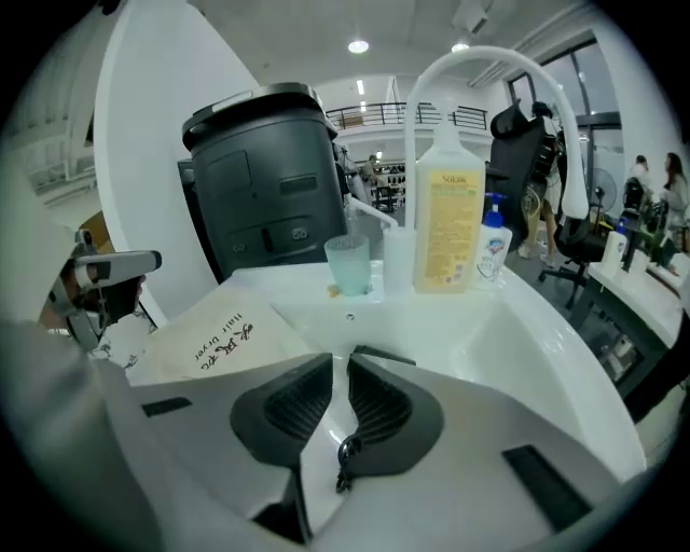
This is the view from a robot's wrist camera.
From this vantage point, how far off is the yellow soap bottle at pixel 449,221?
1) 0.111 meters
2) 0.202 meters
2
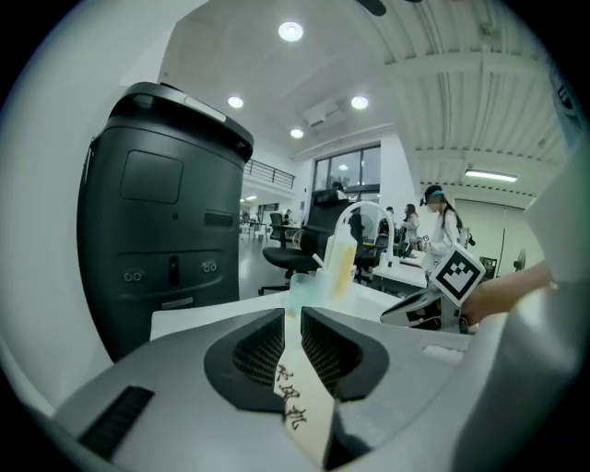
From this vantage point, how far off is the point at 187,139?
1) 0.287 meters
2) 0.117 meters
3) 0.183 meters
4) 0.449 meters
1
